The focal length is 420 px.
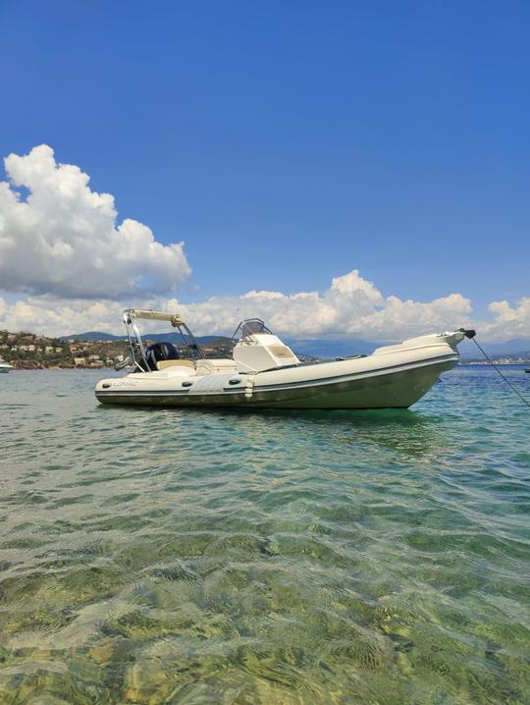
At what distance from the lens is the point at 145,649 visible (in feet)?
7.50

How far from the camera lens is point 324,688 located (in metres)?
2.02

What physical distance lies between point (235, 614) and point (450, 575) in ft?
5.28

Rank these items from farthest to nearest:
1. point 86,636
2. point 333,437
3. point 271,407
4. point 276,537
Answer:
point 271,407 > point 333,437 > point 276,537 > point 86,636

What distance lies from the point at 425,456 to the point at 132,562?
17.8 feet

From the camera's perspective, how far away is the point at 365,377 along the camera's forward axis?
36.9 feet

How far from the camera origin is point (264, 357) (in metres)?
13.0

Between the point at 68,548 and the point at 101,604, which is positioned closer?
the point at 101,604

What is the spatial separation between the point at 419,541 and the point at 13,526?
3.85 metres

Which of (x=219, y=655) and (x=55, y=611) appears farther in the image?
(x=55, y=611)

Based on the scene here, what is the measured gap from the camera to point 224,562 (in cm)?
332

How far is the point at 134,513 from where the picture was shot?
445cm

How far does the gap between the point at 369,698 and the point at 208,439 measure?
7.21m

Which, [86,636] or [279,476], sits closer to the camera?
[86,636]

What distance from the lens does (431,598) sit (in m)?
2.79

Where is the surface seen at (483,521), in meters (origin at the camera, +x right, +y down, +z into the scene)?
(2.14, 1.66, 4.13)

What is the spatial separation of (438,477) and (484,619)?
341cm

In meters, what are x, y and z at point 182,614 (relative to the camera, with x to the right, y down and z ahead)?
(-0.52, 1.63, 2.62)

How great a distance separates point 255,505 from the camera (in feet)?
15.4

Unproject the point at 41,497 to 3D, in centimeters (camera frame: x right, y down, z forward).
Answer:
(-267, 173, 504)

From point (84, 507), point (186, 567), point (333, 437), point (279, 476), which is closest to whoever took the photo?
point (186, 567)

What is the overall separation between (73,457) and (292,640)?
6059 millimetres

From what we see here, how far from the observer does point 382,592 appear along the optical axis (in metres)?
2.86
